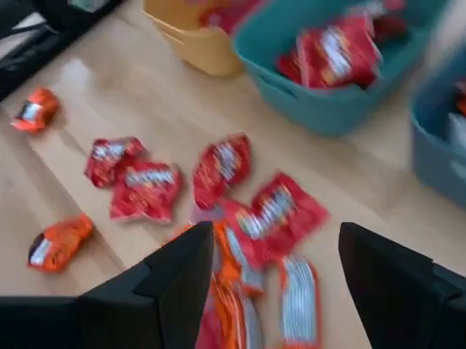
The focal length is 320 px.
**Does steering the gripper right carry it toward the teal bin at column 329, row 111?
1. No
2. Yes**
2. Yes

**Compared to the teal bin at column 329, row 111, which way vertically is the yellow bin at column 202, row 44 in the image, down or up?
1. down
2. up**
2. up

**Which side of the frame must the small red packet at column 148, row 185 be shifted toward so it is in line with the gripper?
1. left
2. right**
2. right

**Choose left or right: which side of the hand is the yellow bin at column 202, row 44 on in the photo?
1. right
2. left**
2. left

